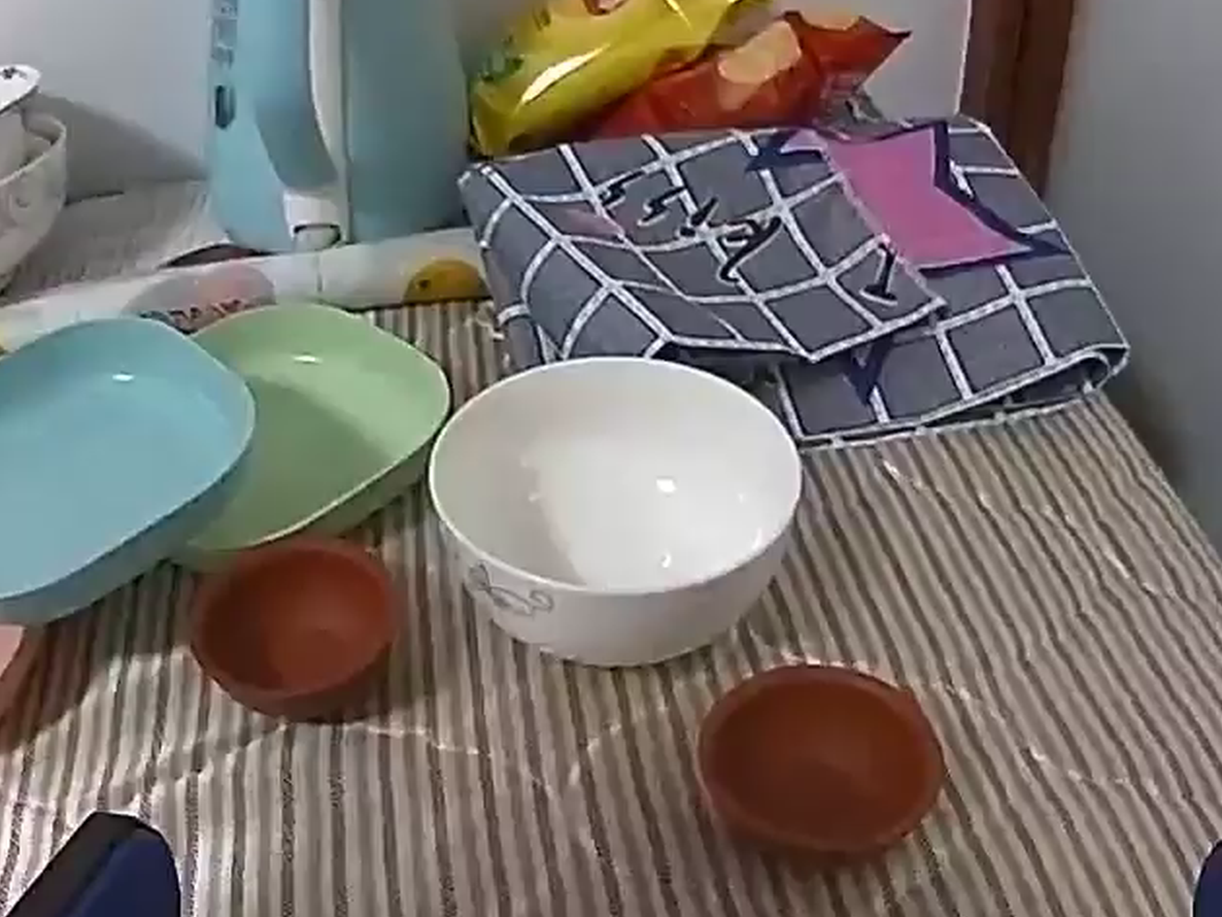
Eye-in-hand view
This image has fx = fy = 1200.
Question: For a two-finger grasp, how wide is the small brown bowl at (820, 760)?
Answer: 7.3 cm

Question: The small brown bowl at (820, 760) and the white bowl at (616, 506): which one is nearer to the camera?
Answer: The small brown bowl

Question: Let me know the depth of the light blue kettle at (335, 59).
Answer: 52.4 cm

